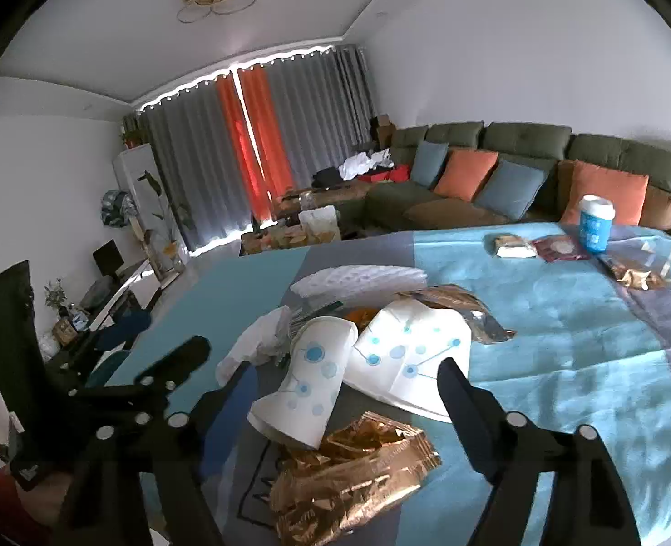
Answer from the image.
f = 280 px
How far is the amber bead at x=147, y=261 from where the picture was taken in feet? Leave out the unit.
can't see any amber bead

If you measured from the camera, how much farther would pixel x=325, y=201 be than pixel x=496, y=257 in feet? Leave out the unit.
6.8

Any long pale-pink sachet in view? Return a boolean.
false

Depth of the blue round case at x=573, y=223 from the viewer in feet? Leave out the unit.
no blue round case visible

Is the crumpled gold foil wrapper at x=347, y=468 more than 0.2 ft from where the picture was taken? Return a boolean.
true

